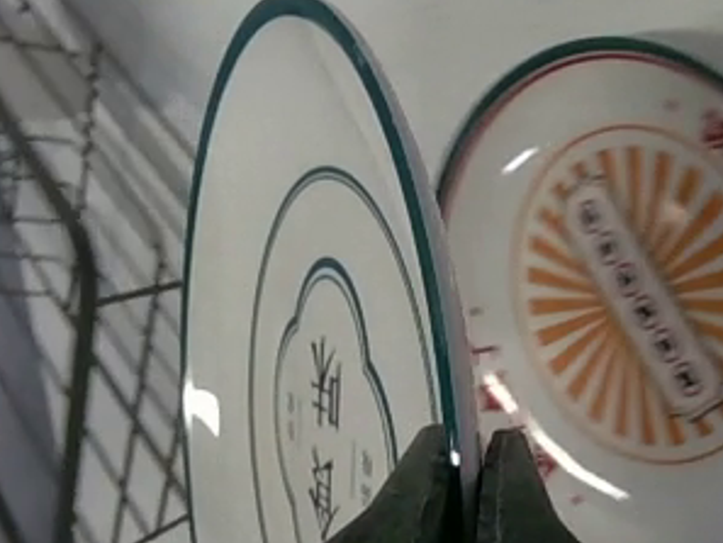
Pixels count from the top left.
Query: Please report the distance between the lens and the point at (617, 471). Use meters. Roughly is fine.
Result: 0.32 meters.
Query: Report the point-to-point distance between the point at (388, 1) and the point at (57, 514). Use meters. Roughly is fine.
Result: 0.29 meters.
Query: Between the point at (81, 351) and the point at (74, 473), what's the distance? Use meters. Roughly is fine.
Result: 0.08 meters.
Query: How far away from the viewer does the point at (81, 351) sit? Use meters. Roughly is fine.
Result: 0.41 meters.
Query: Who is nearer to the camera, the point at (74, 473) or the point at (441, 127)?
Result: The point at (441, 127).
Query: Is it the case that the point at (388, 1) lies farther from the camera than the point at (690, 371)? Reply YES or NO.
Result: YES.
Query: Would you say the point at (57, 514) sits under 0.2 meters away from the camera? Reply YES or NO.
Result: NO.
